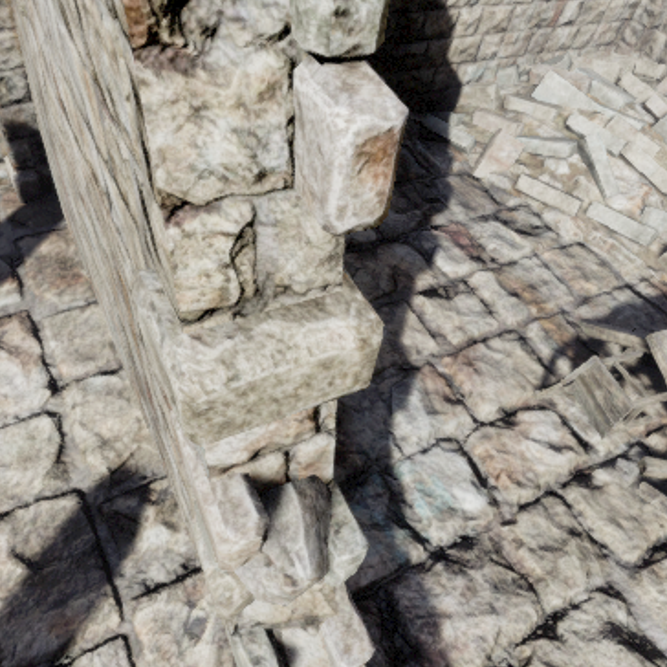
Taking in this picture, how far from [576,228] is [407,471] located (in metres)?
4.43

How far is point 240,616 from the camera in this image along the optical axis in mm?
3299

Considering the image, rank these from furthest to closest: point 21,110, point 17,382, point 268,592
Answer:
1. point 21,110
2. point 17,382
3. point 268,592

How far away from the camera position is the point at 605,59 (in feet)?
30.7

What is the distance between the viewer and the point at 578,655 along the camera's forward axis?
451 centimetres

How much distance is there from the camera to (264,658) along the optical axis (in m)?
3.24

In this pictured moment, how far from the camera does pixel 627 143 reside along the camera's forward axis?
8039mm

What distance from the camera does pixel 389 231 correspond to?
719 cm

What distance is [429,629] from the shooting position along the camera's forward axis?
14.8 feet

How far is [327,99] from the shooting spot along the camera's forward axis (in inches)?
59.0

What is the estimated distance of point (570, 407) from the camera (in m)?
5.98

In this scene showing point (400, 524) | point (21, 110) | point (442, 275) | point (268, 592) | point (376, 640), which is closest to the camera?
point (268, 592)

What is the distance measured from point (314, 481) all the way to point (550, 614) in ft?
9.73

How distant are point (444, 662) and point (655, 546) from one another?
222cm

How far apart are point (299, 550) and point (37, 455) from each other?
319 centimetres

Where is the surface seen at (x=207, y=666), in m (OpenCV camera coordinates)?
(-0.86, 2.29, 4.17)

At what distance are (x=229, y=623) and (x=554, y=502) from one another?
3.05m

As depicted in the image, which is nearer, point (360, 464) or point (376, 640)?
point (376, 640)

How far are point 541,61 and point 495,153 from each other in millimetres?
2632

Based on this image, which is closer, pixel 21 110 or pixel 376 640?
pixel 376 640

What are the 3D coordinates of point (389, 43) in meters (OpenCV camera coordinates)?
(0.77, -3.94, 7.78)

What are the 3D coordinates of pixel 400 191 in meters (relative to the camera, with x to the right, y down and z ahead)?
(0.90, -1.90, 7.71)

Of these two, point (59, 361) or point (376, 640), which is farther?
point (59, 361)
